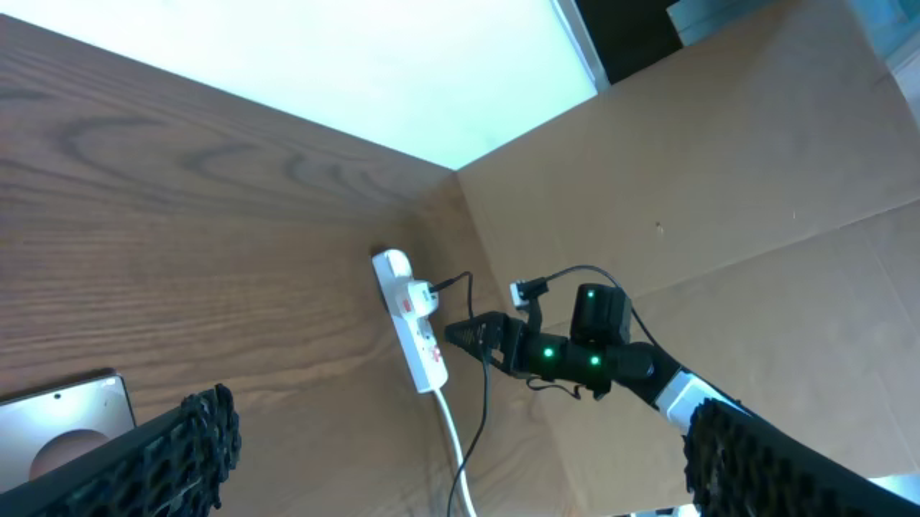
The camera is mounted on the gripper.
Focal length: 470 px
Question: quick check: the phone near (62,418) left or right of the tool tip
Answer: It's left for the phone near (62,418).

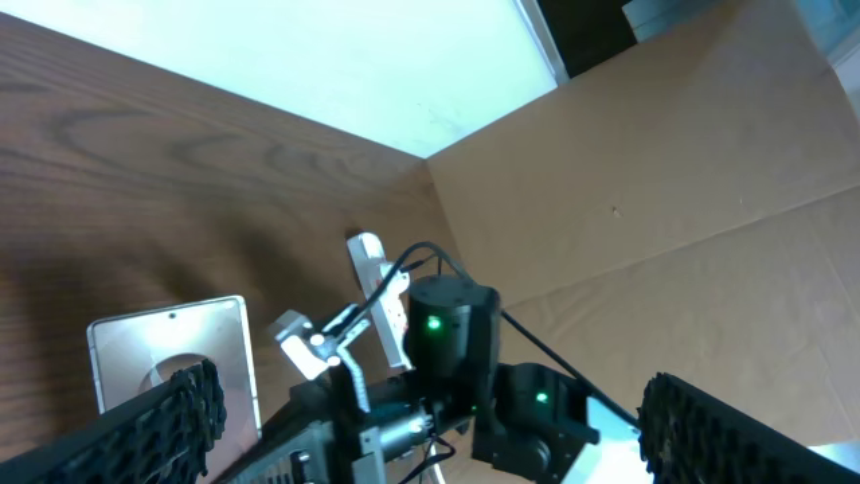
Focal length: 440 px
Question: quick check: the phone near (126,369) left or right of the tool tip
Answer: It's left for the phone near (126,369).

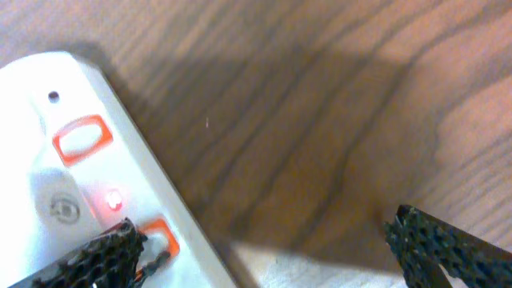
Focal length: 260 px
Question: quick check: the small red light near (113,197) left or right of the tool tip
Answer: It's left for the small red light near (113,197).

